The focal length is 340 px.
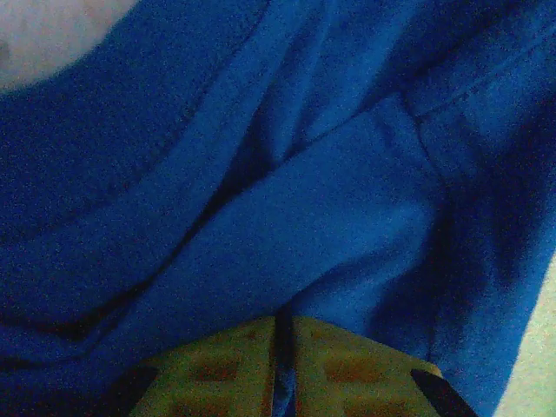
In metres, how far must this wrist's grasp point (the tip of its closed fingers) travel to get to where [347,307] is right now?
0.020

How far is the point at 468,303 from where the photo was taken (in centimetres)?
9.6

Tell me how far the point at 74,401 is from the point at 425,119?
10.6 centimetres

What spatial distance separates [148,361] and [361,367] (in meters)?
0.043

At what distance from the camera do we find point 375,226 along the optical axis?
0.091m

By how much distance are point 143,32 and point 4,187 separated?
0.036 meters

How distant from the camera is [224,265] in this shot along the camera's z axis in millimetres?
76

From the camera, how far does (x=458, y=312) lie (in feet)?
0.321

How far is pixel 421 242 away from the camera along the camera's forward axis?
0.101 m

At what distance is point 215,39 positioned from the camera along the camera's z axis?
2.46 inches

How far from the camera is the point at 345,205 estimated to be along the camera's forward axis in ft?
0.285

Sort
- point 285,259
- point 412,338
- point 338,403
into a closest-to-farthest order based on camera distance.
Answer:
point 338,403, point 285,259, point 412,338

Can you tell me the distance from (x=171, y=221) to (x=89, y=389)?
38 millimetres

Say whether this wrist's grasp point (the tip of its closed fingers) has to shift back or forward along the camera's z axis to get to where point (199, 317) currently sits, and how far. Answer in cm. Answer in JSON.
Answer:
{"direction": "back", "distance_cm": 1.7}

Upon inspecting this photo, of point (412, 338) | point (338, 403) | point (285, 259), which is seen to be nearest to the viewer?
point (338, 403)

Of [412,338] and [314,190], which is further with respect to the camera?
[412,338]

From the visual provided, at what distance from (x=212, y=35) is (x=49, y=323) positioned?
0.208 ft

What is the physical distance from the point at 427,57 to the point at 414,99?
0.011 m

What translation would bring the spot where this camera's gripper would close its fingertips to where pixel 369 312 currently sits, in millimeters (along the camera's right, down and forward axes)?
(27, -2, 12)

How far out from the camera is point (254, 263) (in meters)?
0.079

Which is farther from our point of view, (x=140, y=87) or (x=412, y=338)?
(x=412, y=338)

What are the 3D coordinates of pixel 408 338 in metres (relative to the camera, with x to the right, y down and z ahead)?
(0.041, 0.041, 0.105)

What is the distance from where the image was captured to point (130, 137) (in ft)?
0.201

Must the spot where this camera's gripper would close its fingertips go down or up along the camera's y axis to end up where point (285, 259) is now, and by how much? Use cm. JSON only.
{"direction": "up", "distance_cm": 2.2}

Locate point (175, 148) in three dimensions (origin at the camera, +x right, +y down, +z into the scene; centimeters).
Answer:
(-1.9, -1.1, 6.4)

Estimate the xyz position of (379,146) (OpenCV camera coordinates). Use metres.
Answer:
(0.028, -0.017, 0.093)
